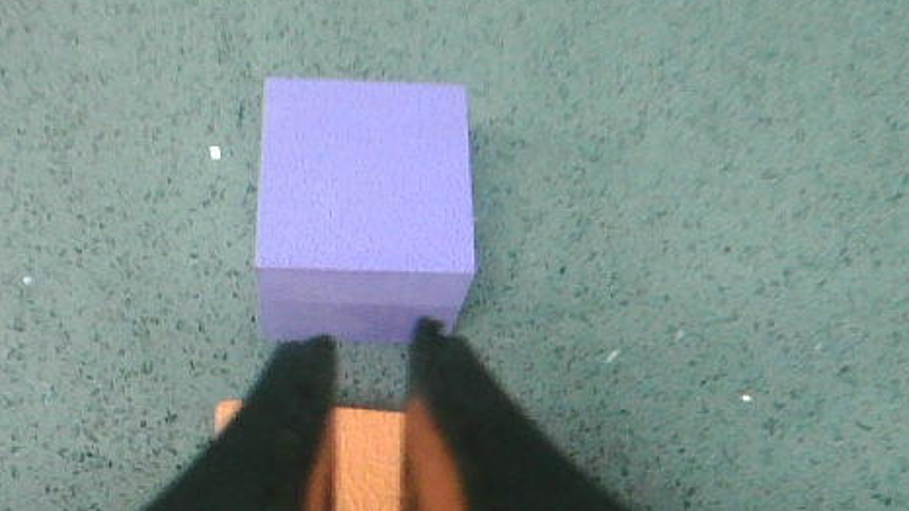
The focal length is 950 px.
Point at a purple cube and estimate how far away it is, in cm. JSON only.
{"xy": [365, 252], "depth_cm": 26.0}
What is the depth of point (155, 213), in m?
0.329
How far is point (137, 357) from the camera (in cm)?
30.4
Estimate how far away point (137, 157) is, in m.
0.338
